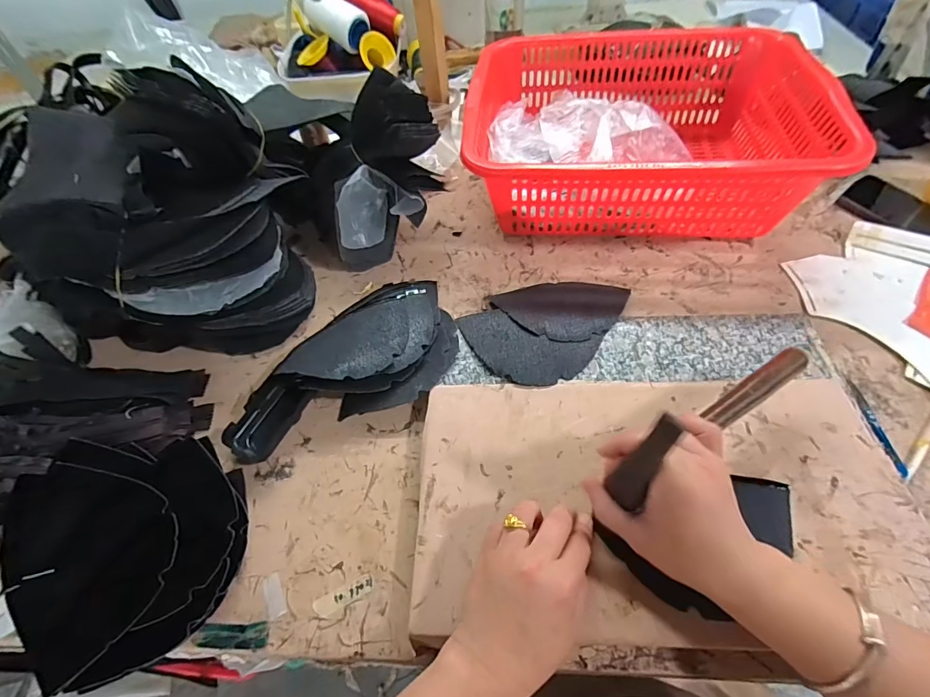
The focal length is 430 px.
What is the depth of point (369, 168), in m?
0.475
